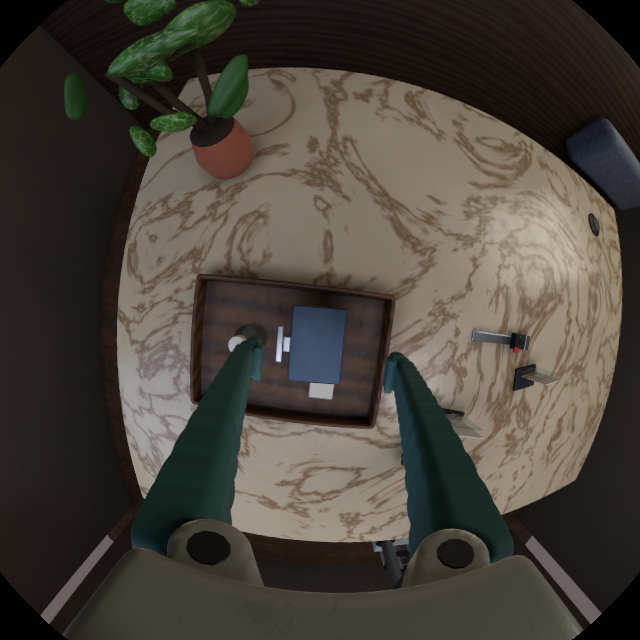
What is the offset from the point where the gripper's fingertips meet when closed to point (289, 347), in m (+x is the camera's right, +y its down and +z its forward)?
(-0.054, -0.010, 0.095)

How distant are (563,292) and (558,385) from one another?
312 mm

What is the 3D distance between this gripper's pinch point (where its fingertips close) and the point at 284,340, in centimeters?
11.4

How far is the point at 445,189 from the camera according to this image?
19.28 inches

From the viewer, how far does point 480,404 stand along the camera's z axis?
52.3 centimetres

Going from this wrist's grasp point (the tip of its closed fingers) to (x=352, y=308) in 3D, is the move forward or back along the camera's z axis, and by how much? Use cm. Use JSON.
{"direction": "forward", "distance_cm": 19.7}

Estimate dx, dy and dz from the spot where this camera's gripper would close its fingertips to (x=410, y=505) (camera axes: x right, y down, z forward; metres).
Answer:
(0.033, 0.022, -0.221)

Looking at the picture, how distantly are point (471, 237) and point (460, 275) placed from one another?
0.106 meters

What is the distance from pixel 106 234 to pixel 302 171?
1.574 meters

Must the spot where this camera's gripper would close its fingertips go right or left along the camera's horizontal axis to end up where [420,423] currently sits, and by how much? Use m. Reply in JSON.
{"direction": "right", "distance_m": 0.048}

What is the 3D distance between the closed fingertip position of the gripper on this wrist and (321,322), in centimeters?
11.5

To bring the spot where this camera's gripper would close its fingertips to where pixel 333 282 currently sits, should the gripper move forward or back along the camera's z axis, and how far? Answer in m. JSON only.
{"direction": "forward", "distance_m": 0.202}

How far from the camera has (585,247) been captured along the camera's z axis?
0.503m

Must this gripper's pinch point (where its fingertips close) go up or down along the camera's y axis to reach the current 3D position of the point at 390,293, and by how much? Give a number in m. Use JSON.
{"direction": "up", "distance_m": 0.111}

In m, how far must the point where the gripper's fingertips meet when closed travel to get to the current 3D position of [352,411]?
0.264

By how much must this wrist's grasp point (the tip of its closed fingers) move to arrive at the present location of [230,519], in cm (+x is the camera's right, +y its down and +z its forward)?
(-3.6, 1.5, -23.7)

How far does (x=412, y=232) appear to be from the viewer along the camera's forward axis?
496mm

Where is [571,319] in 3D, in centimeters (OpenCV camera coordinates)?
(84.9, -0.2, 51.7)

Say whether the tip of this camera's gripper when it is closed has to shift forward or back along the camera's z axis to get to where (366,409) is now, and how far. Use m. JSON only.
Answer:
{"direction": "forward", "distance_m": 0.211}

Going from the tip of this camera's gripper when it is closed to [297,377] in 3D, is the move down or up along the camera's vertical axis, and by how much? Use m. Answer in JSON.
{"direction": "down", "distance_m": 0.042}
